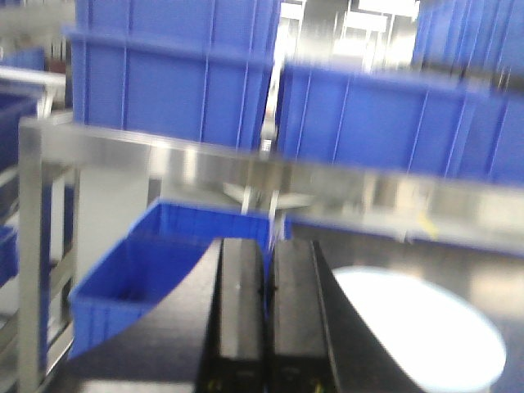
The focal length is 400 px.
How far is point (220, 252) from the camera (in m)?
0.106
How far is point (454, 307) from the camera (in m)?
0.507
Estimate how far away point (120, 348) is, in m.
0.067
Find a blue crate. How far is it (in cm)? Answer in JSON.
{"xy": [157, 88], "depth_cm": 65.5}
